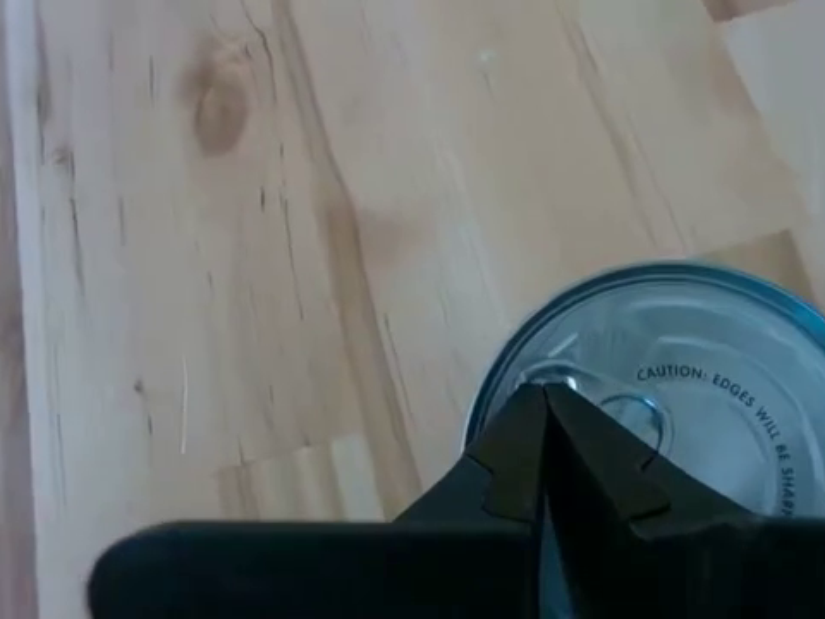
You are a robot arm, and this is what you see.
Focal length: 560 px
What's the approach-axis offset to the silver tin @ <700, 404> from the fingertips (cm)? Answer: 0.7
How far should you strafe to line up with the silver tin @ <700, 404> (cm)? Positive means right. Answer: 3.3
